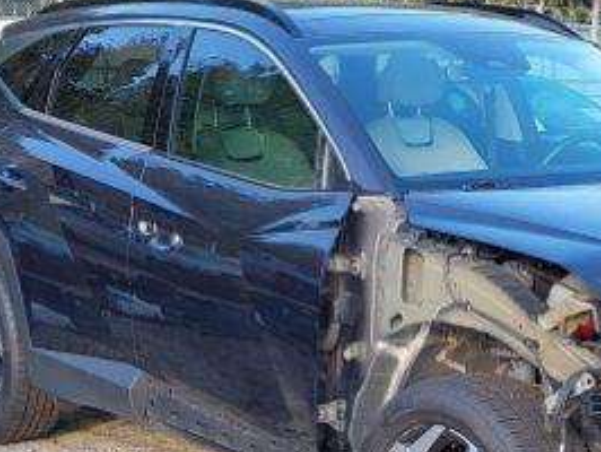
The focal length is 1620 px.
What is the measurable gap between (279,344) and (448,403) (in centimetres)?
80

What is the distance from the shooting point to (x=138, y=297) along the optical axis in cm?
551

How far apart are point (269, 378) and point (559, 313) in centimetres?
115

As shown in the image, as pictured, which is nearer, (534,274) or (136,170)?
(534,274)

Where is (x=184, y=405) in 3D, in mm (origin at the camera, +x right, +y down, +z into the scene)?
(-382, 593, 5392)

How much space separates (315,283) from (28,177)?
6.02 ft

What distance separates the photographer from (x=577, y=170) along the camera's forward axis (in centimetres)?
503

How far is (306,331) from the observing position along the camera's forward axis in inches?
188

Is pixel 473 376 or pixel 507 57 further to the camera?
pixel 507 57

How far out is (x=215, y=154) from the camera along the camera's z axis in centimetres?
531

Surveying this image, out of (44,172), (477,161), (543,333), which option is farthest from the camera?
(44,172)

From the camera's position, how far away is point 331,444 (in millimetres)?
4850

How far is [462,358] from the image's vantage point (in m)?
4.57

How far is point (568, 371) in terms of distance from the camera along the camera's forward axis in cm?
407

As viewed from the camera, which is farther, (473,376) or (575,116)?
(575,116)

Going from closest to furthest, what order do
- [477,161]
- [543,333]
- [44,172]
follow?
[543,333]
[477,161]
[44,172]

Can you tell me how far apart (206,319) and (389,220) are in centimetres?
82

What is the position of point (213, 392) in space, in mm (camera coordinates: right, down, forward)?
(-277, 531, 5219)

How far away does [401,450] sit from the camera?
14.4 ft

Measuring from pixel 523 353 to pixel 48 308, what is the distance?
242 cm

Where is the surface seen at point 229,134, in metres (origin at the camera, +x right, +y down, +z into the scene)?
(-0.23, -0.30, 5.32)

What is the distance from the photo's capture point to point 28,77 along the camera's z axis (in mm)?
6614

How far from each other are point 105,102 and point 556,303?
239 centimetres
